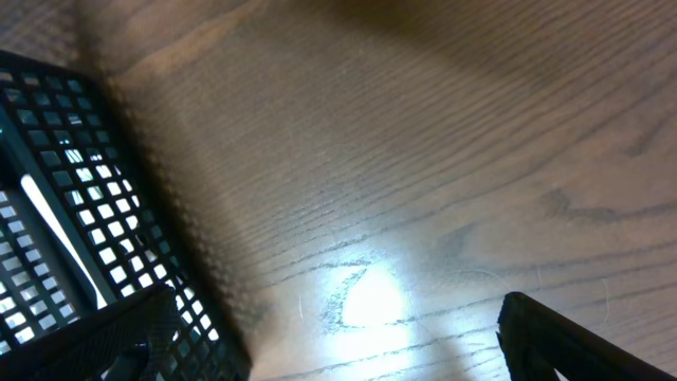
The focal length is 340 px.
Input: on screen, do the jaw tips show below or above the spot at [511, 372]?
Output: Above.
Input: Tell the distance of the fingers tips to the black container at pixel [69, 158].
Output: About 188 millimeters.
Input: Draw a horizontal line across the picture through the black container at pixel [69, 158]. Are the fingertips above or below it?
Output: Below.
